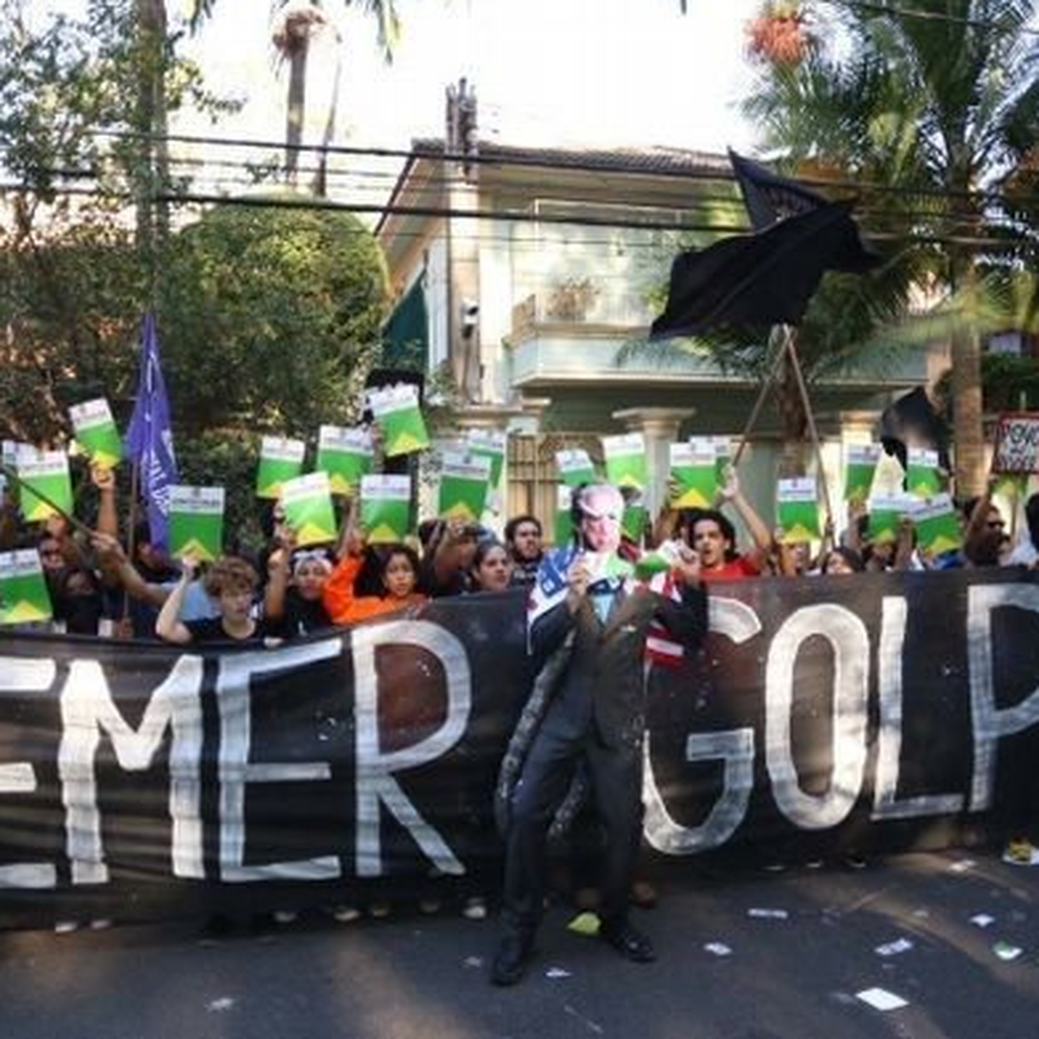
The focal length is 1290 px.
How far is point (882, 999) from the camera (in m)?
4.148
